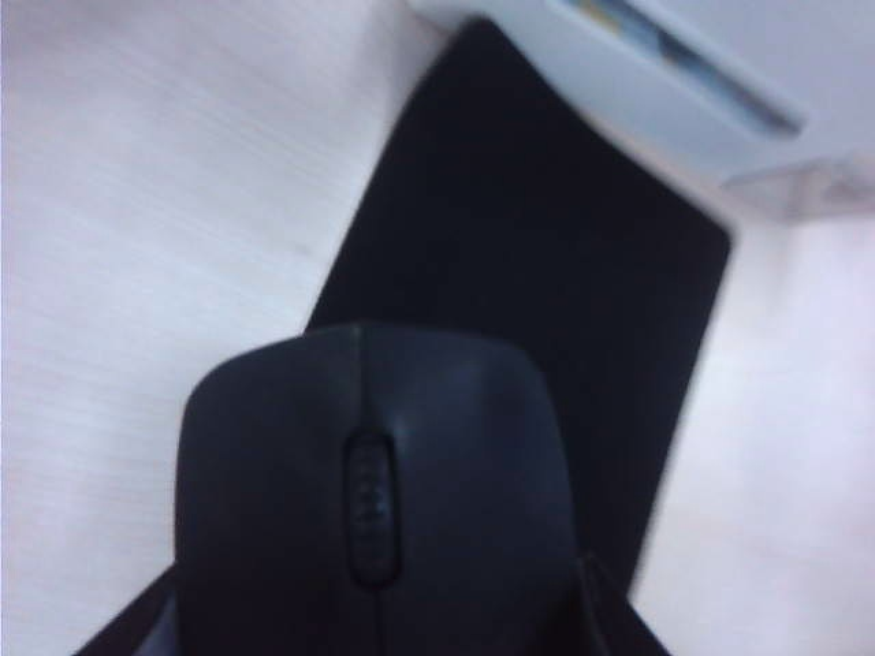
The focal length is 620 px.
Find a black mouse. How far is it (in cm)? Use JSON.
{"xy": [375, 495], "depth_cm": 7.5}
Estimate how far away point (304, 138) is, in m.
0.212
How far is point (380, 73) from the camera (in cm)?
22.4
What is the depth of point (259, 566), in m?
0.078
